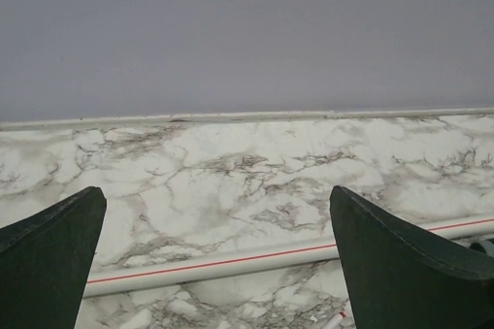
Operator: how much to nudge the hand left or right for the white pipe located at column 213, row 266
Report lengths in centimetres.
Robot: left: 2.0
Operator: What forward advance puts the fingertips level with the white pipe located at column 213, row 266, in centimetres?
Robot: 11.5
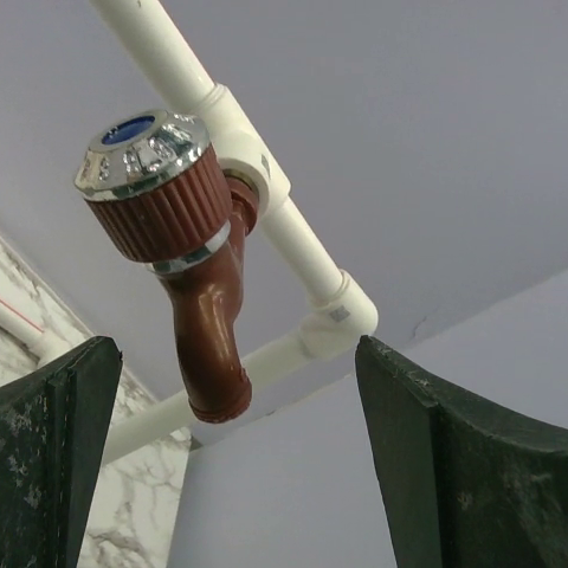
Operator: how much to nudge the hand left or right for the brown faucet located at column 180, row 215
Report lengths in centimetres.
Robot: left: 1.3
Operator: What forward advance puts the fingertips level with the brown faucet located at column 180, row 215, in centimetres?
Robot: 0.9
